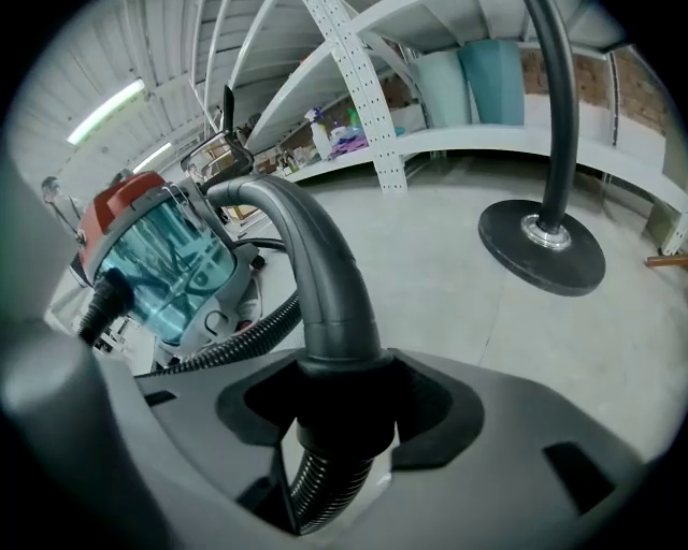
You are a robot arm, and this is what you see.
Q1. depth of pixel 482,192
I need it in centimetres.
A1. 38.5 centimetres

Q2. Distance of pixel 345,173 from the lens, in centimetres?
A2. 122.9 centimetres

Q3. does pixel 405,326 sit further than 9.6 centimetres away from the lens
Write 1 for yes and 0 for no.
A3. 1

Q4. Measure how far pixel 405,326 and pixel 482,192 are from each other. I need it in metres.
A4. 0.494 metres

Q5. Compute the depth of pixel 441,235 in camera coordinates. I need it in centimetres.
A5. 32.6 centimetres

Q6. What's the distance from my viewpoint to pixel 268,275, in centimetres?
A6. 47.1 centimetres

